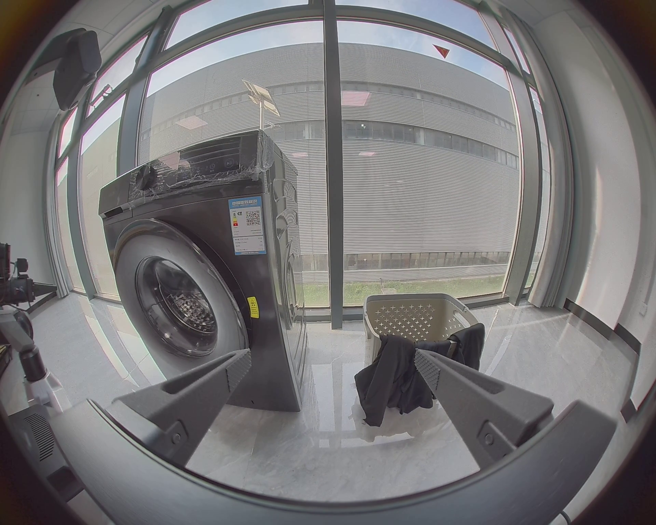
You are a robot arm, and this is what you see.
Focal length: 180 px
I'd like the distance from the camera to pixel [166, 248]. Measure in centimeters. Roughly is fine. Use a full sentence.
The z-distance from the camera to pixel [166, 248] is 28 cm.
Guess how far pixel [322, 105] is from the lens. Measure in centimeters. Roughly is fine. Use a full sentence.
The z-distance from the camera to pixel [322, 105] is 74 cm.
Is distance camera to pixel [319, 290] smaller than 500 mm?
no
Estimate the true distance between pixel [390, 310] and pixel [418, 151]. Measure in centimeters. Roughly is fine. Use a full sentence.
The straight-line distance between pixel [390, 310] and pixel [418, 151] is 86 cm.
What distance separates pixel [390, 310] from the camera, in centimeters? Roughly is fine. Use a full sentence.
Seen from the camera, pixel [390, 310] lies at a depth of 67 cm.
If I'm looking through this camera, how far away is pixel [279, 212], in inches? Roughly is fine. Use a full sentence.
The camera sees pixel [279, 212] at a depth of 15 in.
